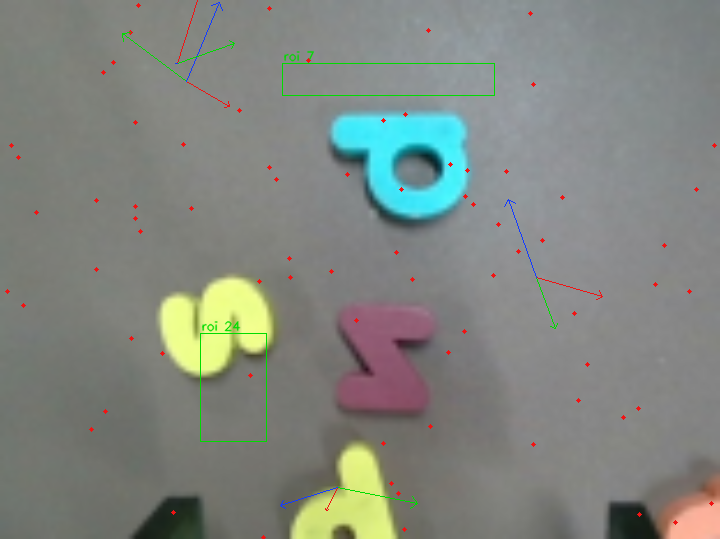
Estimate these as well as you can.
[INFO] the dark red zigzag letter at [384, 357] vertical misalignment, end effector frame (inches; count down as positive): -1.3
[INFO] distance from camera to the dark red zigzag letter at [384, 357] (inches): 6.8
